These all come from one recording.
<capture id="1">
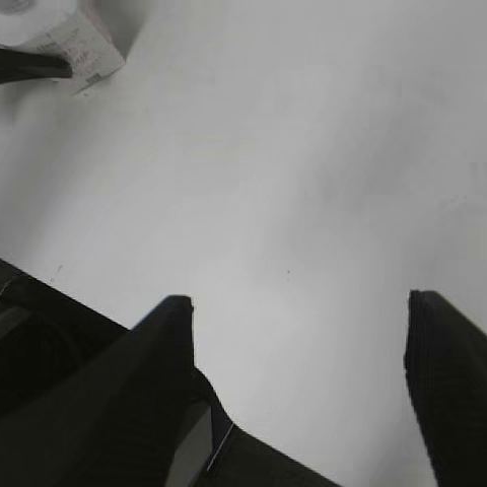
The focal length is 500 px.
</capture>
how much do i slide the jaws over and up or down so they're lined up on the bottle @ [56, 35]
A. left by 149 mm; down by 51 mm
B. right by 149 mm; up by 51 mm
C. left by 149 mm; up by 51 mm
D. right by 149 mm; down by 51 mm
C. left by 149 mm; up by 51 mm
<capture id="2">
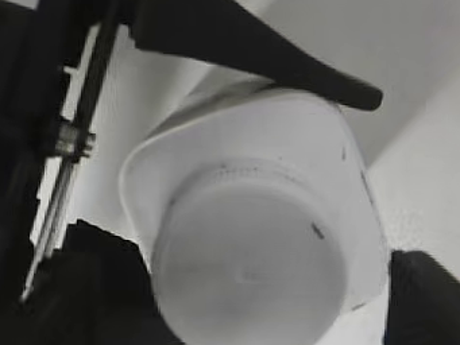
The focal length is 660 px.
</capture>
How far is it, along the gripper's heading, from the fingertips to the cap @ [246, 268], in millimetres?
8 mm.
